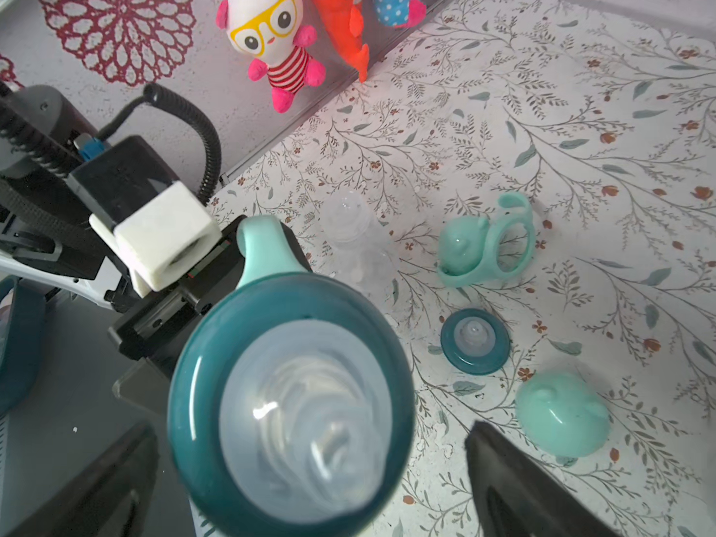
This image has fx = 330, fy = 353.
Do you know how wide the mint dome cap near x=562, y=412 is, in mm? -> It measures about 67 millimetres.
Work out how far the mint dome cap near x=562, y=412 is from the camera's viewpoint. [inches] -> Roughly 10.7 inches.
